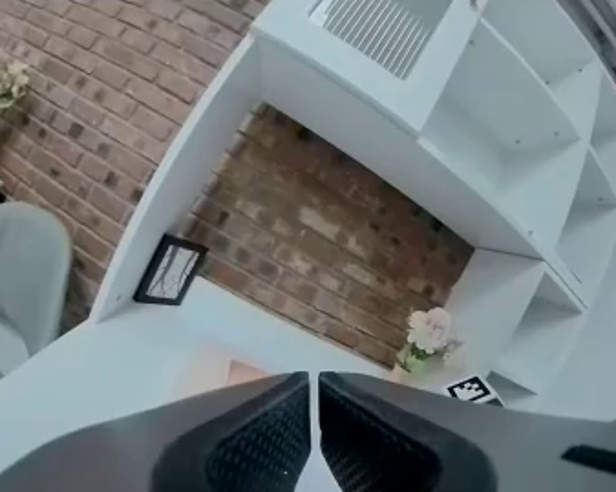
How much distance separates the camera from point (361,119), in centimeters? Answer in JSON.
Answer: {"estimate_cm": 44.5}
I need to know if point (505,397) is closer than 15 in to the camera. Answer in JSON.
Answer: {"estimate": false}
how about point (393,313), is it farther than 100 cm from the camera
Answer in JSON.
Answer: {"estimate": false}
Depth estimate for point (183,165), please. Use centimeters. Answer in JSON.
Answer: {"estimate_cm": 41.3}
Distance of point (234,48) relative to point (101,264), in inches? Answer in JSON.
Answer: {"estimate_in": 26.9}
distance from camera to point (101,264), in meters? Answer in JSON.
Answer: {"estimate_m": 0.650}
